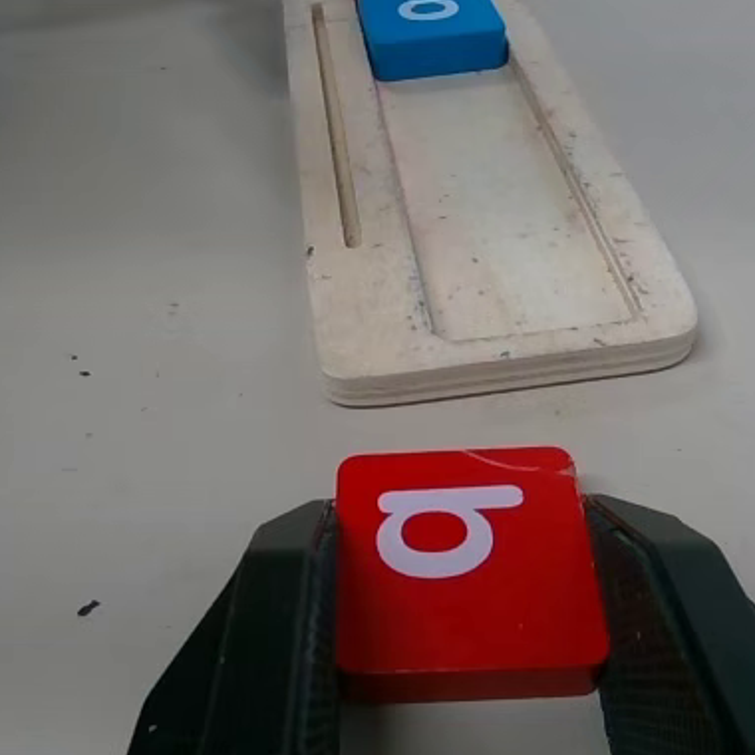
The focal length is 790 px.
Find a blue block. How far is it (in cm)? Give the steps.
Position in the image: (438, 28)
Edges: (366, 37), (502, 20)
Size in the image = √((502 − 366)² + (37 − 20)²) = 137 px
Actual size ≈ 3.1 cm
Distance from the camera = focal length × actual size ÷ size in the image = 790 × 3.1 ÷ 137 = 17.9 cm
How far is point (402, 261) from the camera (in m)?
0.13
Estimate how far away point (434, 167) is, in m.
0.15
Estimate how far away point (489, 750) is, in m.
0.09
